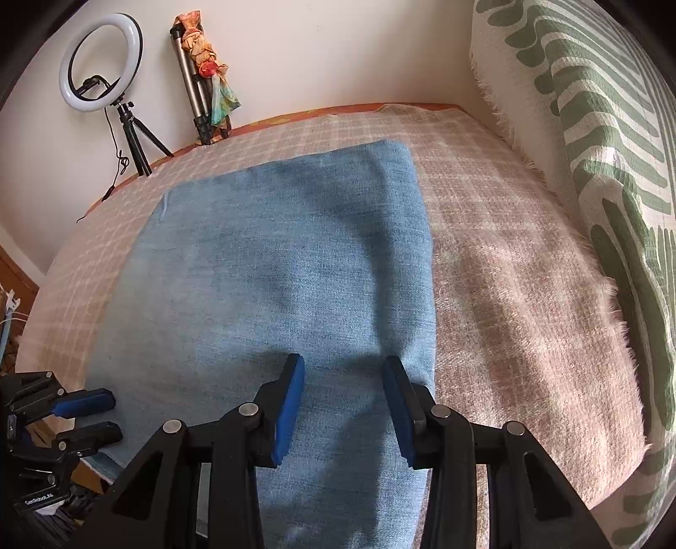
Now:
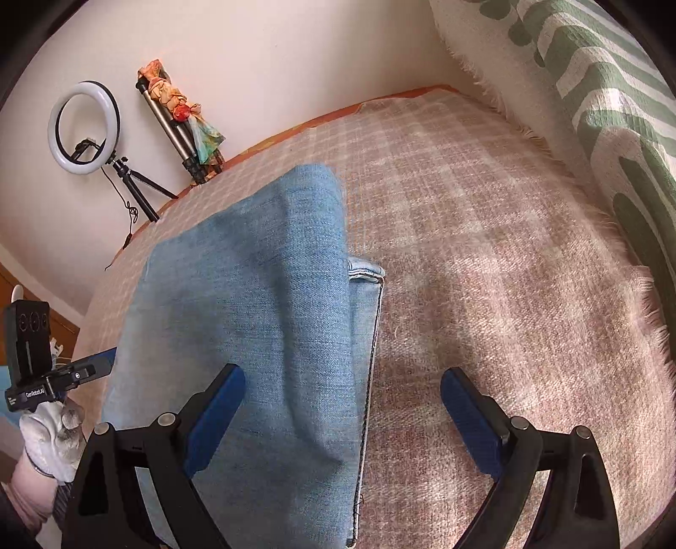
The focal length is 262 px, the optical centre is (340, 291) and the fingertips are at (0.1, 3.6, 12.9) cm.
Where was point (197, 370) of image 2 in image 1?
[254, 306]
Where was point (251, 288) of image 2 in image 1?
[335, 234]
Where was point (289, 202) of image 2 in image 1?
[385, 169]
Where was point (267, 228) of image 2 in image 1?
[358, 185]
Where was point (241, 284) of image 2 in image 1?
[321, 229]
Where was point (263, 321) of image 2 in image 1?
[353, 264]
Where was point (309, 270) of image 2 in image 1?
[408, 228]
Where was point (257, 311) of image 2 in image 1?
[345, 255]
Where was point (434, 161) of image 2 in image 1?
[455, 169]
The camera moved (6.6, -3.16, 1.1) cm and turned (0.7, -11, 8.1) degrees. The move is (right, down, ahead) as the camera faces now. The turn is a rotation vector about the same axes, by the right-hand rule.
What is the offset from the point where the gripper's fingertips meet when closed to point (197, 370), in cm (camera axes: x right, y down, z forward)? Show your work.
Match in image 1: (254, 306)
Lens distortion: too large to triangulate
Depth ≈ 13.3 cm
Right of the camera ≈ -8.4 cm
Down from the camera ≈ 4.6 cm
From the fingertips = (right, down, depth) - fingertips = (-8.4, 4.6, 13.3) - (0.1, 3.6, 12.9) = (-8.5, 1.0, 0.4) cm
Would closing now pinch that exact spot? no
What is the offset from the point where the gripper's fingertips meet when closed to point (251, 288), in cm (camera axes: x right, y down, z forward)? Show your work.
Match in image 1: (335, 234)
Lens distortion: small
With the camera's turn undone = (335, 234) rotated by (-0.7, 11, -8.1) degrees = (378, 234)
Disparity in x = 378 - 251 = 127 px
Pixels from centre = 378 - 340 = 38 px
Depth = (focal length * move right - pixels from centre * move ahead) / disparity = (262 * 6.6 - 38 * 1.1) / 127 = (1729.2 - 41.8) / 127 = 1687.4 / 127 = 13.3 cm
Right of the camera ≈ -4.7 cm
Down from the camera ≈ -0.2 cm
From the fingertips = (right, down, depth) - fingertips = (-4.7, -0.2, 13.3) - (0.1, 3.6, 12.9) = (-4.8, -3.8, 0.4) cm
Would closing now pinch that exact spot? no
